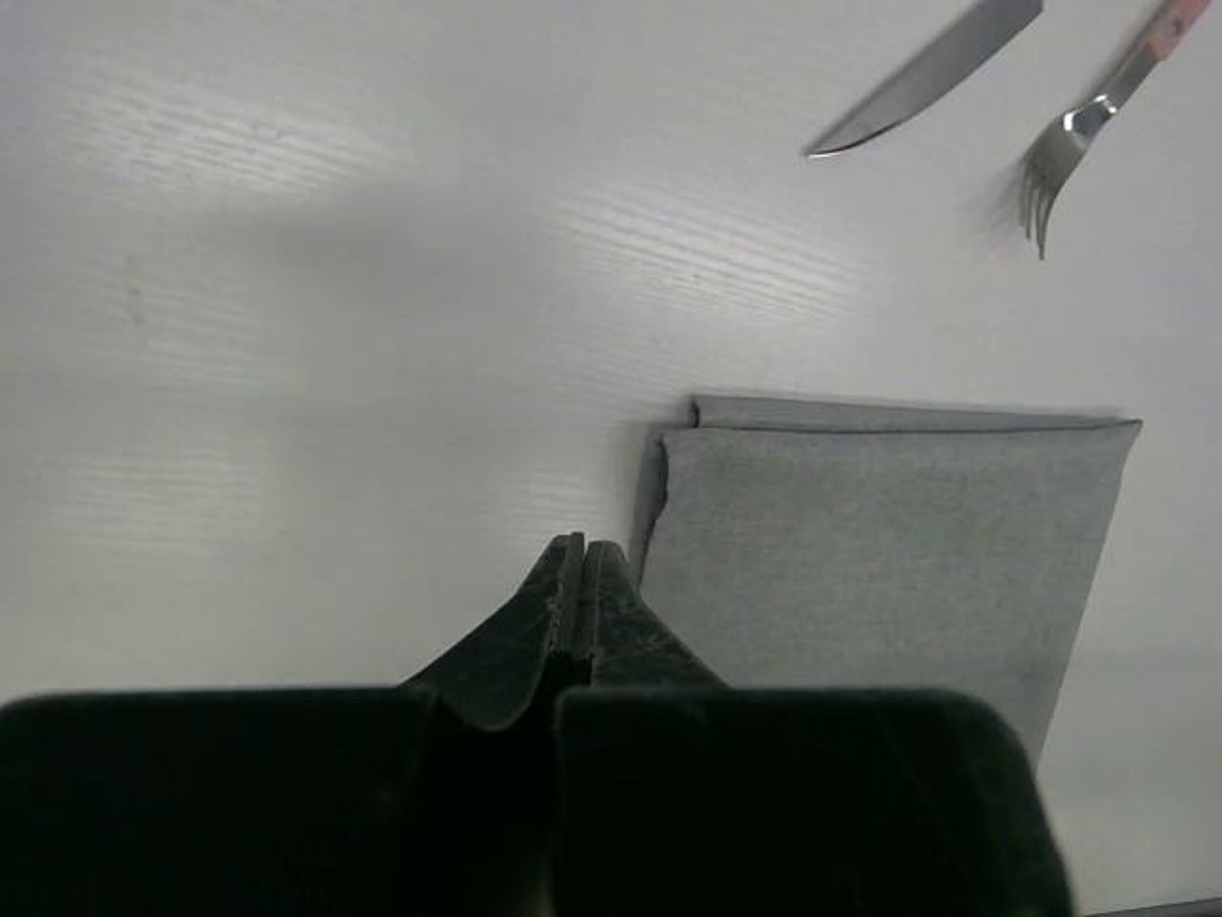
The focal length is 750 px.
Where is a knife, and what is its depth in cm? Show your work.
Position in the image: (909, 104)
Edges: (909, 60), (940, 96)
Apparent size = √((940 − 909)² + (96 − 60)²) = 48 px
True size ≈ 1.9 cm
Distance = focal length × true size ÷ apparent size = 750 × 1.9 ÷ 48 = 29.7 cm
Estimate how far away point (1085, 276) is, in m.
0.334
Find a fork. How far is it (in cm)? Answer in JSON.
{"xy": [1066, 138], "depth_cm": 30.6}
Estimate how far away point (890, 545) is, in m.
0.337
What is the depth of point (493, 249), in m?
0.248
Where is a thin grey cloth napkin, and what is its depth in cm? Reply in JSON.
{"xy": [846, 545], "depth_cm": 32.8}
